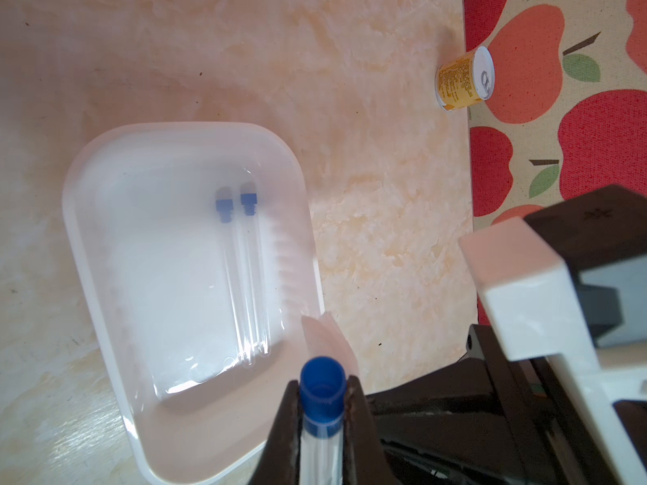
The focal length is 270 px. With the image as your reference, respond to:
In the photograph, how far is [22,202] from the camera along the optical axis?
178mm

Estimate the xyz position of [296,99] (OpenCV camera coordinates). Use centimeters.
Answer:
(-3.1, -15.3, 30.5)

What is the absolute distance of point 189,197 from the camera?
9.38 inches

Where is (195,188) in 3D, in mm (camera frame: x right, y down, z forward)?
(-117, -46, 240)

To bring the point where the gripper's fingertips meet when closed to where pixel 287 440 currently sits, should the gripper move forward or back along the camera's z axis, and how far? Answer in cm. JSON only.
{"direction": "back", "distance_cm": 2.7}

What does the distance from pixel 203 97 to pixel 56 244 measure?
16.1 cm

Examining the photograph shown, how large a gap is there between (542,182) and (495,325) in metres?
0.62

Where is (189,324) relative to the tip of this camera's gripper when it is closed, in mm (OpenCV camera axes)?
(-120, 21, 149)

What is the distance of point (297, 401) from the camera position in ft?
0.27

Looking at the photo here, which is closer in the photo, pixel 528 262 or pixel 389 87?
pixel 528 262

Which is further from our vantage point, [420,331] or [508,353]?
[420,331]

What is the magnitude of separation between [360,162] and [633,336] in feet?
1.07

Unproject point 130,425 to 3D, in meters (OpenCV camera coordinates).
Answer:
(-0.123, 0.108, 0.169)

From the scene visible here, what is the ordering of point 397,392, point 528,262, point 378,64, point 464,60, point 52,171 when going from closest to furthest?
point 528,262 → point 397,392 → point 52,171 → point 378,64 → point 464,60

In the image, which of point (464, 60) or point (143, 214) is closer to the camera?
point (143, 214)

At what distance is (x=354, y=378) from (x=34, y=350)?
23.6 cm

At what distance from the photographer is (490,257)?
0.08 metres

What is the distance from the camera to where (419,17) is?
0.43 m

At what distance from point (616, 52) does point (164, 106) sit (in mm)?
657

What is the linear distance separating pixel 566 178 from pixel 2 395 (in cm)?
77.5

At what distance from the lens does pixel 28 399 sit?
7.30 inches

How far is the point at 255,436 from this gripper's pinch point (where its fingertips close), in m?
0.19

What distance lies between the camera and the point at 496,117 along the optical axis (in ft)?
1.91

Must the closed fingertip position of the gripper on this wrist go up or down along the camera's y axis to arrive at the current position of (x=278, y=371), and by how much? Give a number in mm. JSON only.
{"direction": "down", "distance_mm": 80}

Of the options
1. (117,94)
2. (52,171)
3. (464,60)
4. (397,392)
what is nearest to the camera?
(397,392)

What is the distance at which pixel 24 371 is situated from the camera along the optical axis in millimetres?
183

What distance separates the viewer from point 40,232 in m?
0.18
